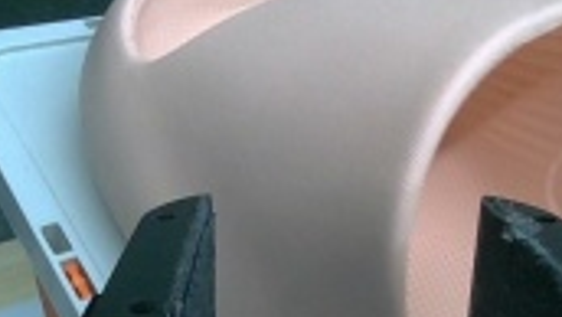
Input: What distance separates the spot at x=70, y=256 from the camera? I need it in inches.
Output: It's 6 inches away.
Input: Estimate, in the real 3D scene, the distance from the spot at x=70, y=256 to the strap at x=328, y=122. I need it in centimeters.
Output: Close to 7 centimeters.
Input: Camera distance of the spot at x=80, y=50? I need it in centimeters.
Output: I'd say 23 centimeters.
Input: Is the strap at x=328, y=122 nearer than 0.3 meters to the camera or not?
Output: yes
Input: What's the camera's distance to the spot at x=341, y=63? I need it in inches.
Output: Estimated at 5 inches.
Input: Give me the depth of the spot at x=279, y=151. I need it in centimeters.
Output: It's about 13 centimeters away.
